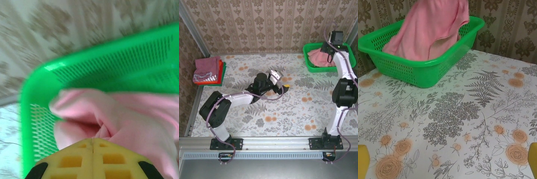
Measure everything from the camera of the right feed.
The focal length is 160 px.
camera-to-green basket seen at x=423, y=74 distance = 366 mm
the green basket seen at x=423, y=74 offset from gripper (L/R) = 52 mm left
